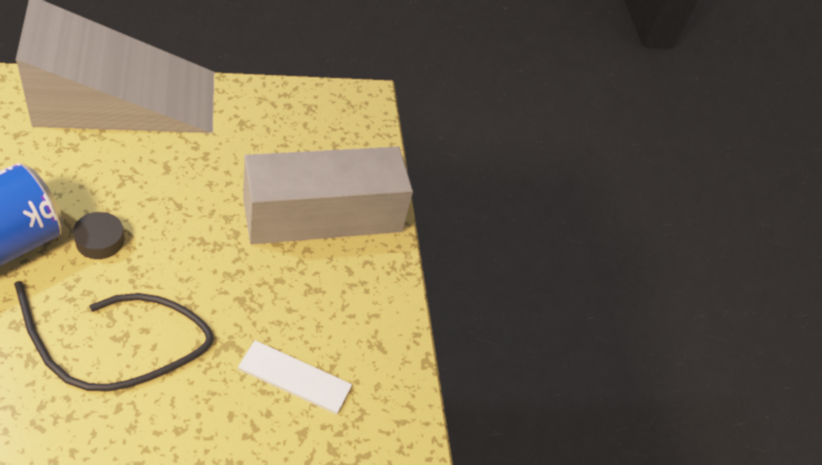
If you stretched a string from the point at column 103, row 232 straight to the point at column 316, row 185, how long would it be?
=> 0.144 metres
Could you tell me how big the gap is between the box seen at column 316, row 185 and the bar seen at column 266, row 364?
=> 0.078 metres
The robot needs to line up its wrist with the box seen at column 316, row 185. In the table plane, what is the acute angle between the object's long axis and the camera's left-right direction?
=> 13 deg
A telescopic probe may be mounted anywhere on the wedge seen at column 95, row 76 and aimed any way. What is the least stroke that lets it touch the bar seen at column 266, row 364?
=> 0.186 metres
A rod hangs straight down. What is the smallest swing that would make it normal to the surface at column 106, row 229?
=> 0 deg
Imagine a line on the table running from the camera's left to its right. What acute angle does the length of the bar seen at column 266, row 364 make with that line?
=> 22 deg
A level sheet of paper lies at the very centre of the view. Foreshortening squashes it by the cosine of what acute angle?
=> 39 deg
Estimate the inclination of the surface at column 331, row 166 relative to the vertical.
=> 90 deg
